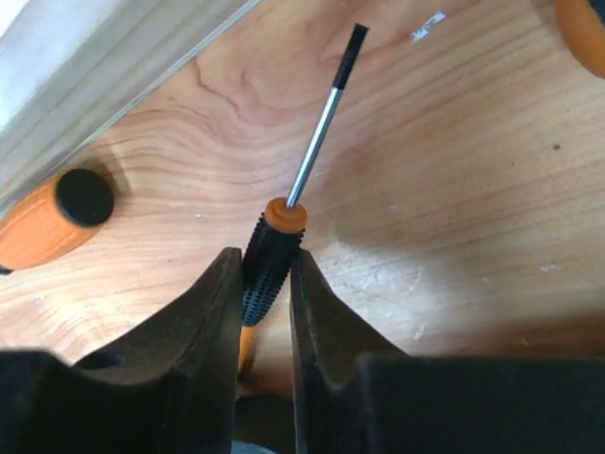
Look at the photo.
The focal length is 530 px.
[request] What is the distance between the small screwdriver near (274, 247) and pixel (86, 259), measured point to point? Measure in inches. Use a full sentence.
[reply] A string stretched from the small screwdriver near (274, 247) to pixel (86, 259) would measure 4.5 inches.
[request] Which of the small screwdriver near (274, 247) and pixel (117, 127) is at the greater distance from the camera? Use a full sentence.
[reply] Between the small screwdriver near (274, 247) and pixel (117, 127), the more distant from the lens is pixel (117, 127).
[request] Tell me the distance from the camera to pixel (312, 93). Measure in inches. Use a full sentence.
[reply] The range from the camera to pixel (312, 93) is 5.7 inches.
[request] Judging by depth only, is pixel (109, 38) nearer to the viewer than pixel (522, 244)?
[reply] Yes
[request] What is the distance between the camera and pixel (442, 42)? Measure in inches. Use a full sentence.
[reply] The distance from the camera to pixel (442, 42) comes out to 4.9 inches.
[request] How far into the scene is pixel (86, 259), counting from the camera? Measure in inches. Use a full sentence.
[reply] The camera sees pixel (86, 259) at a depth of 8.6 inches.
